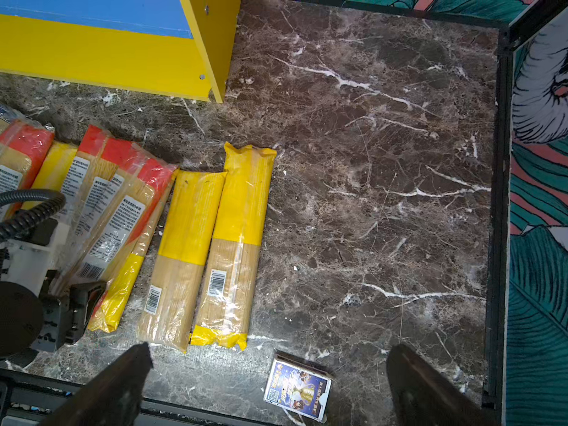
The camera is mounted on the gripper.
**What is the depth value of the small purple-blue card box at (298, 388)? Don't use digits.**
thirty-six centimetres

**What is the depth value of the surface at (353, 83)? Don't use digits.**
forty-six centimetres

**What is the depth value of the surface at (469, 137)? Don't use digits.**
forty-six centimetres

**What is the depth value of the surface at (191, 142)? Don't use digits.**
forty-three centimetres

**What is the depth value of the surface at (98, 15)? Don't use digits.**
twenty-nine centimetres

